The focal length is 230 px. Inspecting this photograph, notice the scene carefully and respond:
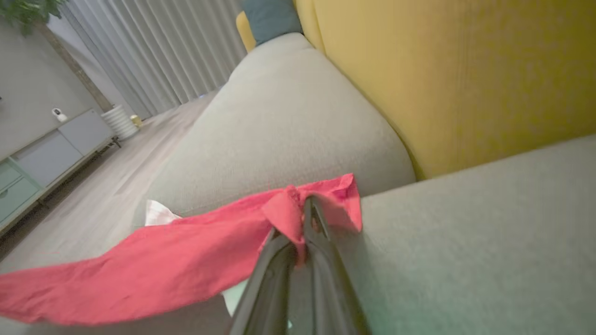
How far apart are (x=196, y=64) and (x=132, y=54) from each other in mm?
833

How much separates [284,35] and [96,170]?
228.5 centimetres

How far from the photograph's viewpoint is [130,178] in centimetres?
168.7

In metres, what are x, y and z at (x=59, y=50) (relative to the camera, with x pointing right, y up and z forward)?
(-2.629, 1.499, 2.359)

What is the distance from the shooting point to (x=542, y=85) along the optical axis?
9.69 inches

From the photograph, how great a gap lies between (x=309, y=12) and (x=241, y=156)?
4.277 ft

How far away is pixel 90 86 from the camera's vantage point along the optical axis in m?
2.622

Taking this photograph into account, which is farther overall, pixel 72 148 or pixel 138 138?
pixel 138 138

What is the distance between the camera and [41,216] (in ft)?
5.857

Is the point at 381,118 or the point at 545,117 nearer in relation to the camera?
the point at 545,117

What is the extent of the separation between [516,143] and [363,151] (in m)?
0.196

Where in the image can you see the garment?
(163, 265)

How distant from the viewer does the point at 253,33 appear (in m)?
2.173

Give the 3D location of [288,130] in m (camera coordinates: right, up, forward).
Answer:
(-0.019, 0.108, 0.450)

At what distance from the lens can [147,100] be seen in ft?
11.064

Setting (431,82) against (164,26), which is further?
(164,26)

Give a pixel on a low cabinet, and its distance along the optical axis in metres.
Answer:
(46, 157), 1.821 metres

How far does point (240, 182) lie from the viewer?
39.6 cm

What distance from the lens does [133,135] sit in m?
2.917
